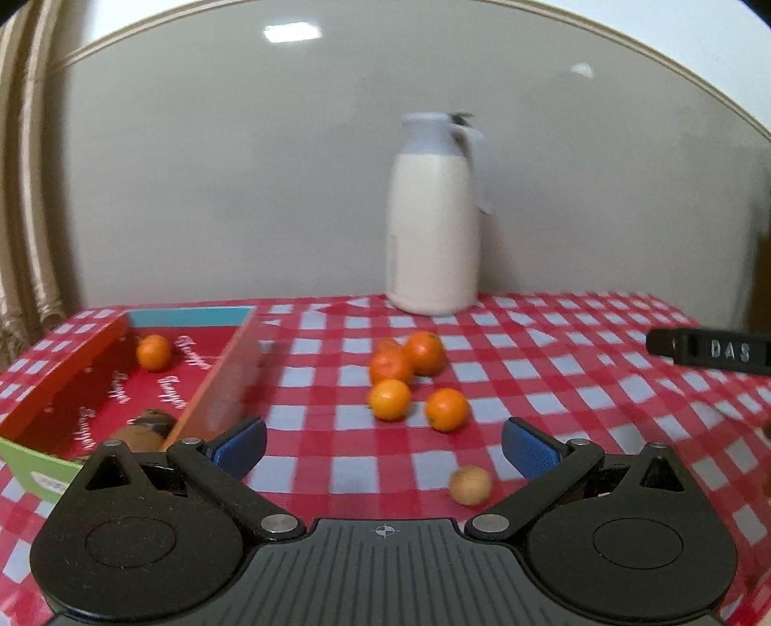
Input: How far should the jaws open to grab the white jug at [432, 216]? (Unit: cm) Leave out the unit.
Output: 11.9
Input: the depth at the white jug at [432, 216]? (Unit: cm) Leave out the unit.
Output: 41.5
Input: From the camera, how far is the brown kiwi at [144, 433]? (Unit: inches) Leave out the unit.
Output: 7.0
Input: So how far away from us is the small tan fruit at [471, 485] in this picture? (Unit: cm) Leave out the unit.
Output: 18.9
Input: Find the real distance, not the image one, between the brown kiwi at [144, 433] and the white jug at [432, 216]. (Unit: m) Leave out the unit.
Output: 0.370
